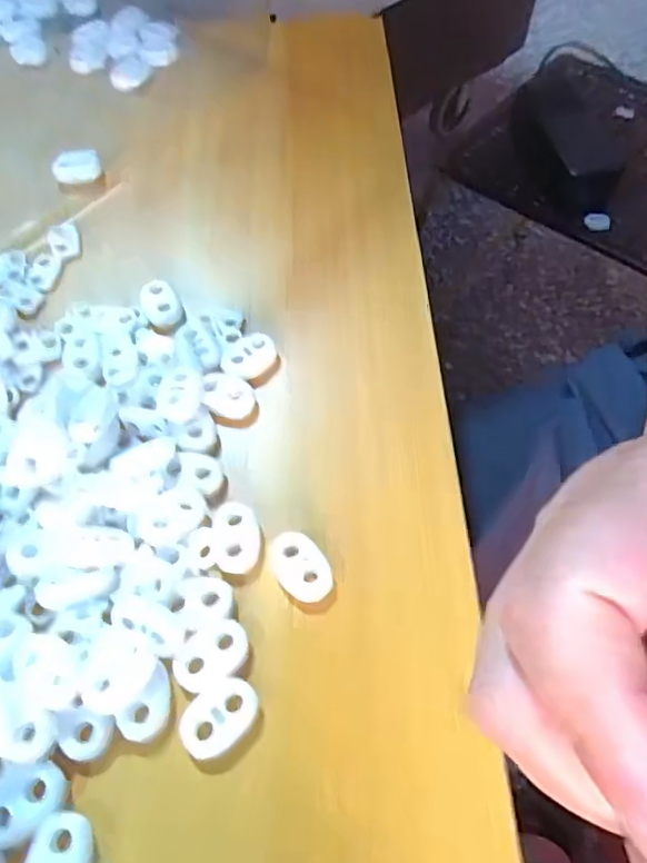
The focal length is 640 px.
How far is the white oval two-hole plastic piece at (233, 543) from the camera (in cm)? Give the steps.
Endpoints: (236, 502), (236, 577)
Actual size: about 2.4 cm
Size in the image = 577 - 502 = 75 px
Distance = focal length * actual size / size in the image = 640 * 2.4 / 75 = 20.5 cm
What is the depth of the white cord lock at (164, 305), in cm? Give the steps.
Endpoints: (146, 284), (175, 327)
Actual size: about 2.1 cm
Size in the image = sqrt((175 - 146)^2 + (327 - 284)^2) = 52 px
Distance = focal length * actual size / size in the image = 640 * 2.1 / 52 = 25.8 cm
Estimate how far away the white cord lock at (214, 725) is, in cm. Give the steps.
Endpoints: (185, 751), (252, 687)
Actual size: about 2.5 cm
Size in the image = sqrt((252 - 185)^2 + (751 - 687)^2) = 93 px
Distance = focal length * actual size / size in the image = 640 * 2.5 / 93 = 17.2 cm
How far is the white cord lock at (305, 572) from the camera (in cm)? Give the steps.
Endpoints: (300, 532), (300, 603)
Actual size: about 2.2 cm
Size in the image = 603 - 532 = 71 px
Distance = focal length * actual size / size in the image = 640 * 2.2 / 71 = 19.8 cm
